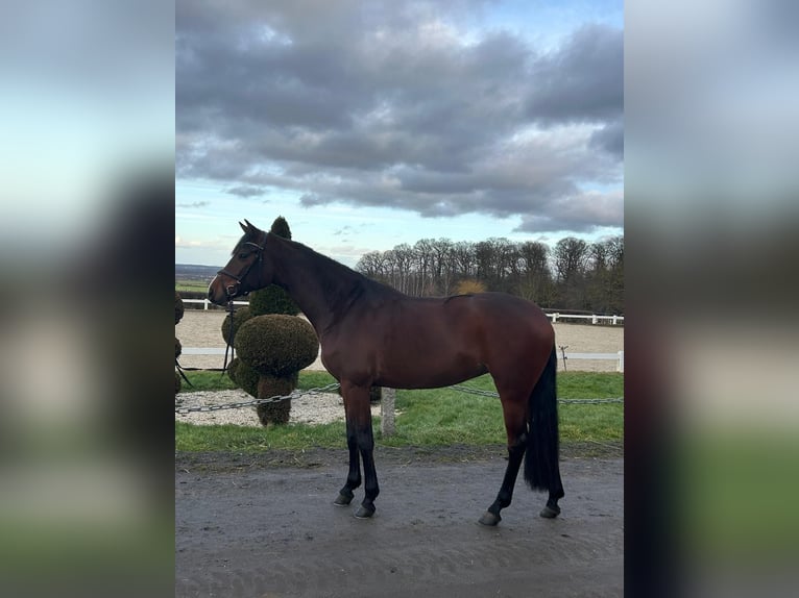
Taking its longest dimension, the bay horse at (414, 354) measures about 2.63 meters.
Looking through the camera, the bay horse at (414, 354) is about 4.97 meters away.
